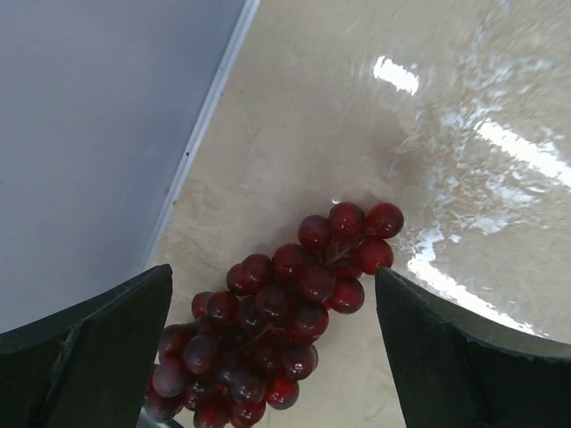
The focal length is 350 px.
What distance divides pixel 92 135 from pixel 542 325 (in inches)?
10.63

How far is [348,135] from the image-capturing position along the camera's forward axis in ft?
0.650

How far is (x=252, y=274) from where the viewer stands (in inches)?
7.63

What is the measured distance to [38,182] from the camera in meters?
0.180

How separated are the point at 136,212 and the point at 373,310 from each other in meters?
0.186

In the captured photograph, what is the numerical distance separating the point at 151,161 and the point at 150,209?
44 mm

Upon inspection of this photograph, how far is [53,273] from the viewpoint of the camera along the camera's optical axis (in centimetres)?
23.1

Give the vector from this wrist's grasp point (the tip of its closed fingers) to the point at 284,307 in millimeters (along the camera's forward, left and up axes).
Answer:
(33, -4, -23)

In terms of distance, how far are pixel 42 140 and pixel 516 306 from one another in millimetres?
263

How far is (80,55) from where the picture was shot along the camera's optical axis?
15.6 cm

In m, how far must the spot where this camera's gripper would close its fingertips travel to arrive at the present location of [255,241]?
0.087

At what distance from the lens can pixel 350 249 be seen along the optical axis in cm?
19.2

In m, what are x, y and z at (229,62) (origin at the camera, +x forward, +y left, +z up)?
(0.208, 0.037, 0.093)

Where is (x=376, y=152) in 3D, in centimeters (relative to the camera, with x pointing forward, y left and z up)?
(19.6, -4.8, 3.6)

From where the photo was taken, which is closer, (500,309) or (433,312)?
(433,312)

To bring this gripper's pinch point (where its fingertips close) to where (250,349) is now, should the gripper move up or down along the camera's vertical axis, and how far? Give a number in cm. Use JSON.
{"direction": "down", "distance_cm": 5.3}

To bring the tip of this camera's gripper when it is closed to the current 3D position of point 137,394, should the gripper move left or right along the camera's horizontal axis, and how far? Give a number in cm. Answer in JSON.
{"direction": "left", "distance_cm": 4.3}

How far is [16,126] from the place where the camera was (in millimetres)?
152

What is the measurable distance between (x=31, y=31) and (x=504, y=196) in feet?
0.746

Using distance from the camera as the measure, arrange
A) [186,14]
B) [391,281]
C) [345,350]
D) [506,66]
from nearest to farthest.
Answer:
[391,281] → [506,66] → [186,14] → [345,350]

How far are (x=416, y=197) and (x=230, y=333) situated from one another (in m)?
0.134

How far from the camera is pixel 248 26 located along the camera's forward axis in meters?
0.200

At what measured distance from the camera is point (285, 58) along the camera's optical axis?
0.198 m

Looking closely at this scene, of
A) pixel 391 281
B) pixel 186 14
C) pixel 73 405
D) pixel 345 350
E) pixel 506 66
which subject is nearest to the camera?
pixel 73 405

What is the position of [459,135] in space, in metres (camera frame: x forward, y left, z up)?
(0.180, -0.088, 0.043)

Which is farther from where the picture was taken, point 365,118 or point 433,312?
point 365,118
